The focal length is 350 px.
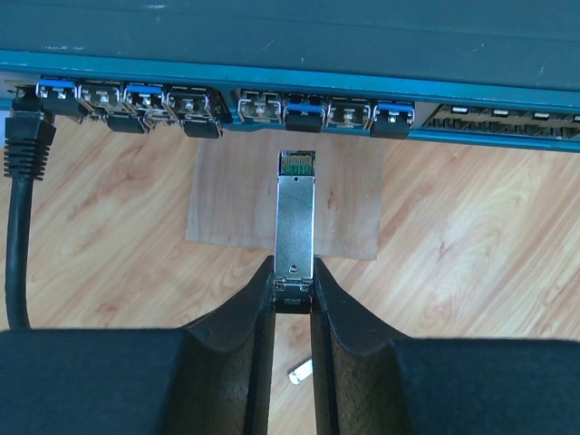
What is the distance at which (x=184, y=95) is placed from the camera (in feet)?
0.368

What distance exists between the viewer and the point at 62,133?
438 millimetres

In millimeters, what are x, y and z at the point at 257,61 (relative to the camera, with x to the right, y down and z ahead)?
(-12, -48, 106)

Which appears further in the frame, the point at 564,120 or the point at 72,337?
the point at 564,120

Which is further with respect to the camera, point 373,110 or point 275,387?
point 275,387

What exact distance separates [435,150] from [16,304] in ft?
1.371

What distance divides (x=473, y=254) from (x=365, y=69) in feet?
1.206

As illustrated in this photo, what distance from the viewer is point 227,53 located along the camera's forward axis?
10.6 centimetres

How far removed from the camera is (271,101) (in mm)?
114

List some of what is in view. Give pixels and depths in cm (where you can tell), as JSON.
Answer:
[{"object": "plug", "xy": [295, 213], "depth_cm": 13.0}, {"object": "black cable", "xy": [20, 208]}]

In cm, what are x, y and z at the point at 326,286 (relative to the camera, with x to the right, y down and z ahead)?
(1.0, 2.1, 11.1)

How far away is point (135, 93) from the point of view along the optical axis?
11.4cm

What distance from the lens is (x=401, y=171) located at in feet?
1.391

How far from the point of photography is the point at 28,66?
0.106 metres

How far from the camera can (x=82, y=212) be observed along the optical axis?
426 mm

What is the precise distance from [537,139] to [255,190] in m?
0.309

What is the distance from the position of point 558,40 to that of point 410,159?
324 millimetres
